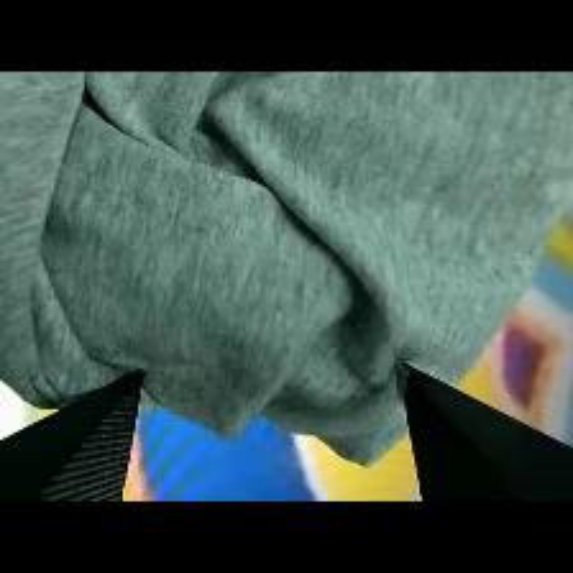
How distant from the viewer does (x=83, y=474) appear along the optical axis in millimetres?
121

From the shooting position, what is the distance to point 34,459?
10.8 cm

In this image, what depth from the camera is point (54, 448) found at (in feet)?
0.371

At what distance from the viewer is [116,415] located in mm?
137

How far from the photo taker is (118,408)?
138 millimetres

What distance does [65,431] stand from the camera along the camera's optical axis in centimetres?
12.1

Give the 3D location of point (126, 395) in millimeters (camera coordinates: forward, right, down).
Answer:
(142, -33, 23)

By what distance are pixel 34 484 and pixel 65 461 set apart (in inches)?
0.43

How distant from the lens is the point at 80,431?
122 millimetres

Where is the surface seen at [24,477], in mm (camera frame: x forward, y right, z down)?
(102, -40, 30)

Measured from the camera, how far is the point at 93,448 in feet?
0.412

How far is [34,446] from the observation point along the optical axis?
113 mm

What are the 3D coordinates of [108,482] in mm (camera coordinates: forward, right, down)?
(137, -35, 41)

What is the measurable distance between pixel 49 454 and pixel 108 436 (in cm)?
2.3
